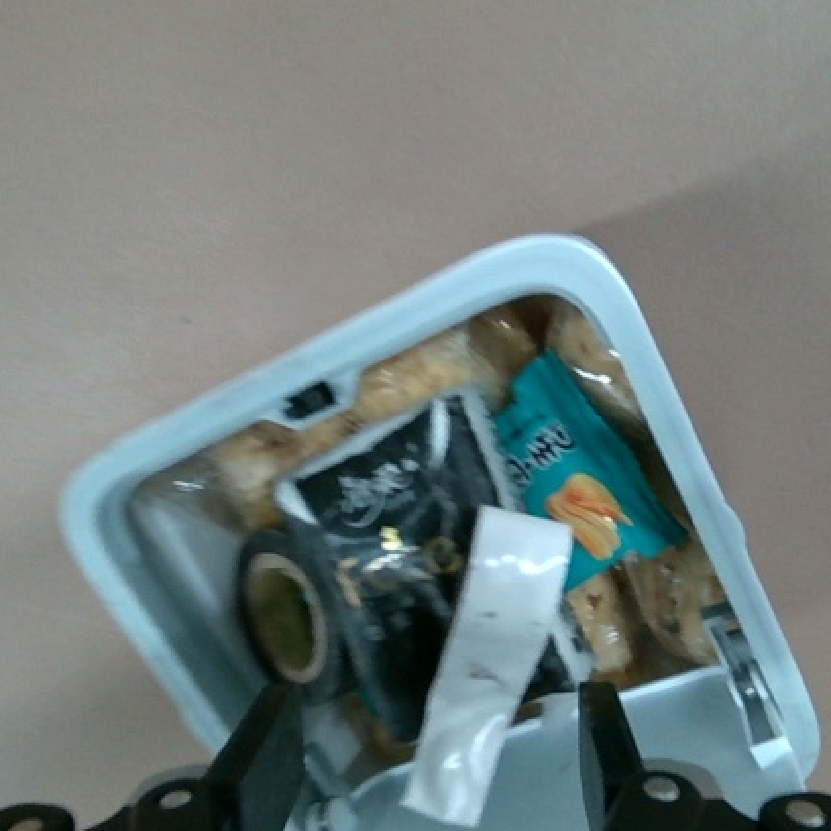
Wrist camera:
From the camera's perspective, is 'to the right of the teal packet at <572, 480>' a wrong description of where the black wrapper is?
yes
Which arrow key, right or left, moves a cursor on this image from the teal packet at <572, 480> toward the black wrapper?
left
